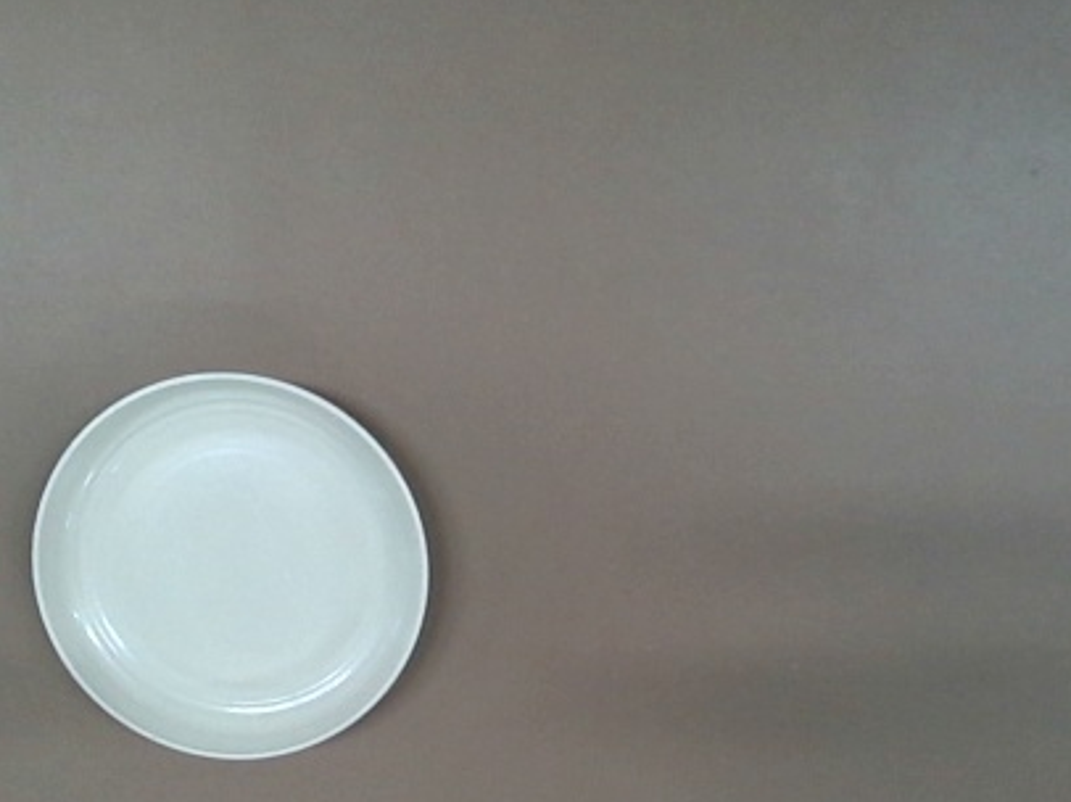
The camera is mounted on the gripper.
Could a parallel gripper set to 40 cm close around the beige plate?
Yes
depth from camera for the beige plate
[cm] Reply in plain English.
From the viewpoint of this photo, the beige plate is 53.1 cm away.
